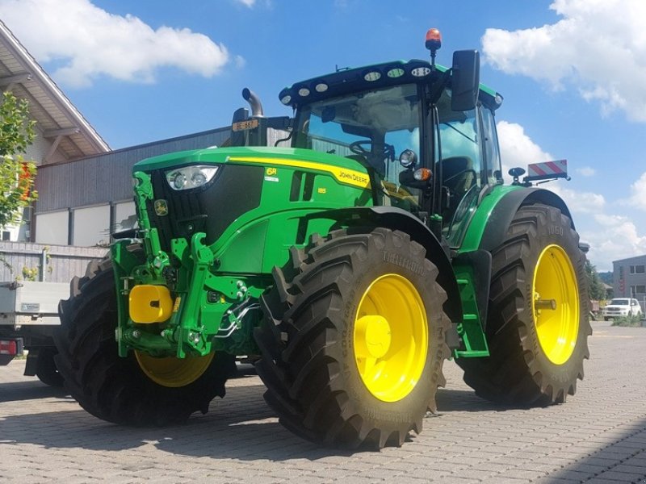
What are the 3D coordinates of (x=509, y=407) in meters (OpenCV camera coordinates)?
(1.68, 1.50, 6.91)

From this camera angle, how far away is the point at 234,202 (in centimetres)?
519

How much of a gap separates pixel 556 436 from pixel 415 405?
107 cm

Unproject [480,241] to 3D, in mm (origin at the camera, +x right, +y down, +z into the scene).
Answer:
(1355, -3, 6582)

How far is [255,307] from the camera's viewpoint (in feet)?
16.6

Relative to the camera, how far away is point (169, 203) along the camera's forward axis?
530 cm

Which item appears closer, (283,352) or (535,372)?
(283,352)

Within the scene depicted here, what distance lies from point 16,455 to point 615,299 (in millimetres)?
50055

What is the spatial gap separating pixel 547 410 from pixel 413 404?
2.12 m

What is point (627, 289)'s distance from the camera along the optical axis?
7881 centimetres

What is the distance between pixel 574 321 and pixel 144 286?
4.48m

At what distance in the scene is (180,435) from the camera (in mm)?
5625

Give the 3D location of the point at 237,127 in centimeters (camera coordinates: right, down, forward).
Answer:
(-76, -102, 678)

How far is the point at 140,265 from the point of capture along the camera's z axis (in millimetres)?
5172

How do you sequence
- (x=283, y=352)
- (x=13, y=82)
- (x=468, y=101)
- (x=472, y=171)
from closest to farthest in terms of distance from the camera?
(x=283, y=352) < (x=468, y=101) < (x=472, y=171) < (x=13, y=82)

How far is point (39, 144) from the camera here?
23969mm

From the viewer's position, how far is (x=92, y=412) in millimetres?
5727

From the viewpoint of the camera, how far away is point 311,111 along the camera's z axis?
280 inches

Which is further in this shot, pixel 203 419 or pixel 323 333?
pixel 203 419

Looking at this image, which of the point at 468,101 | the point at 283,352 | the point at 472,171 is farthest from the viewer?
the point at 472,171

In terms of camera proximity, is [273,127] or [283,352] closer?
[283,352]

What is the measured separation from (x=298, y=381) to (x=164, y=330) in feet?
3.20

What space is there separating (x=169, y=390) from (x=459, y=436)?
228 centimetres
